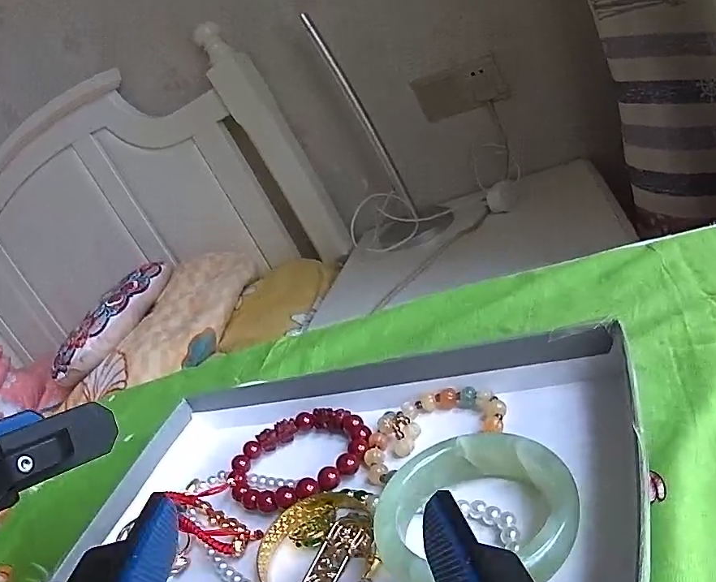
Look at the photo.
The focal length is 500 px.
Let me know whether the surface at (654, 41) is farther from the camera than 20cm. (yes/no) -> Yes
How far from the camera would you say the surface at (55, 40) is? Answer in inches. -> In camera coordinates, the surface at (55, 40) has a depth of 39.1in.
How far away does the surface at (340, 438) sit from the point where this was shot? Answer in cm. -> In this image, the depth of the surface at (340, 438) is roughly 27.1cm.
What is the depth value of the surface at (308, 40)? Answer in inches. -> The surface at (308, 40) sits 36.1in from the camera.
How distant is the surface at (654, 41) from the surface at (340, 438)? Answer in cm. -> As the crow flies, the surface at (340, 438) to the surface at (654, 41) is 60.4cm.
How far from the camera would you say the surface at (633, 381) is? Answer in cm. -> In this image, the depth of the surface at (633, 381) is roughly 17.0cm.
